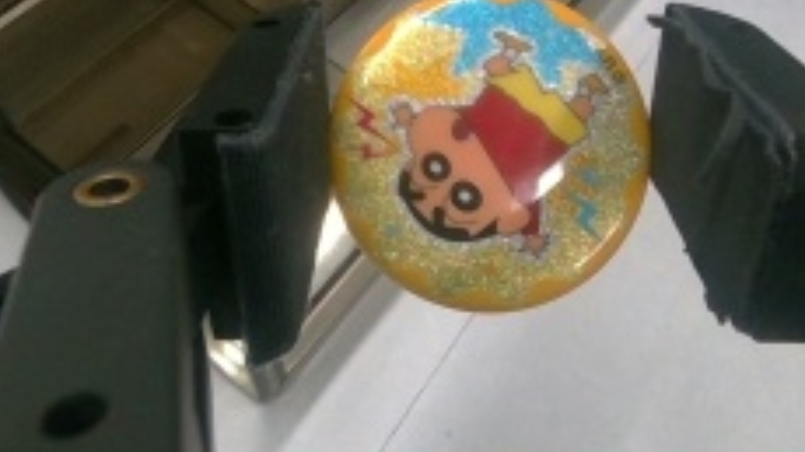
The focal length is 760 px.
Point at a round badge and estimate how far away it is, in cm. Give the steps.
Pixel: (488, 110)
Opposite edges: (334, 150), (645, 150)
Apparent size = 645 - 334 = 311 px
Actual size ~ 3.9 cm
Depth = focal length * actual size / apparent size = 760 * 3.9 / 311 = 9.5 cm
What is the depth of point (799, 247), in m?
0.08
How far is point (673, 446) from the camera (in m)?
0.19
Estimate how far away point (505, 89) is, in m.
0.09
